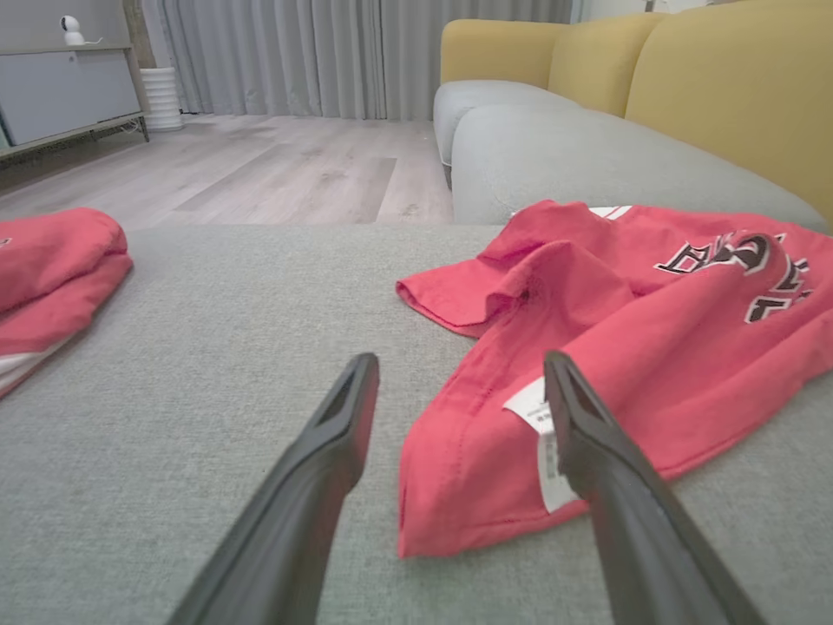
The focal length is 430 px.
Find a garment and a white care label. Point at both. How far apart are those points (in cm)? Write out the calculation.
Garment: at (704, 309), depth ≈ 21.8 cm
White care label: at (526, 402), depth ≈ 16.6 cm
Gap across the image ≈ 10.8 cm
Depth gap = 21.8 − 16.6 = 5.2 cm
Distance = √(gap across the image² + depth gap²) = √(10.8² + 5.2²) = 12.0 cm
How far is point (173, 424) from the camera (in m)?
0.188
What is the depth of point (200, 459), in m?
0.174
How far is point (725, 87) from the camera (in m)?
0.962
